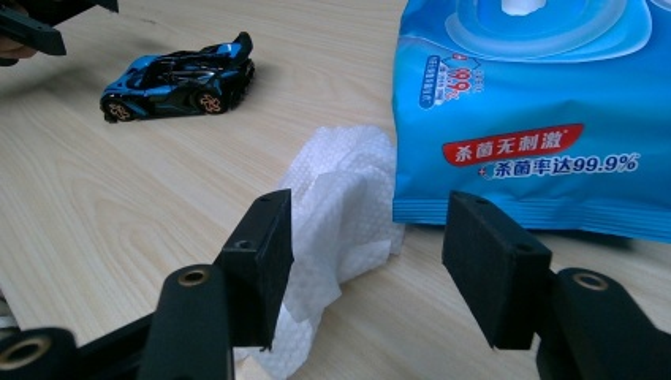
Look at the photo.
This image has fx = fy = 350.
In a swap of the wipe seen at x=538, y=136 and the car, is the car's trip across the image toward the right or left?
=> right
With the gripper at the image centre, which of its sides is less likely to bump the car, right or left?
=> right
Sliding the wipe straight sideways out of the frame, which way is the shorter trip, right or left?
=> right
